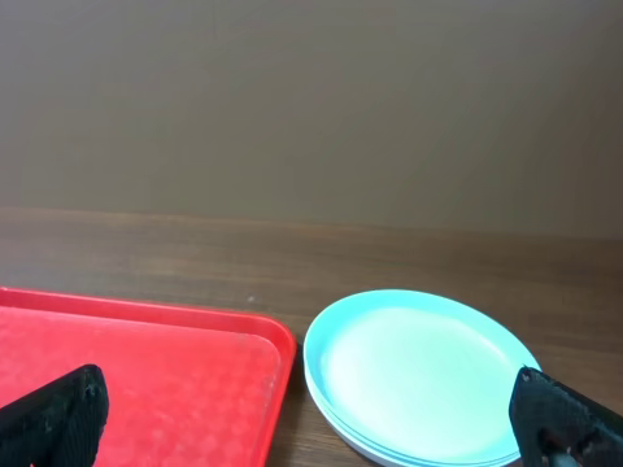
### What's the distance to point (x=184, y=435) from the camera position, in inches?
11.7

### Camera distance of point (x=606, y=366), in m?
0.364

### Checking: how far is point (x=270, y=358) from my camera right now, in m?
0.366

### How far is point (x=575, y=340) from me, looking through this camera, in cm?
39.6

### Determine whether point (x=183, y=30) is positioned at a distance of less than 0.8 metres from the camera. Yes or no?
yes

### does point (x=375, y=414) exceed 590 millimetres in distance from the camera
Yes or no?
no

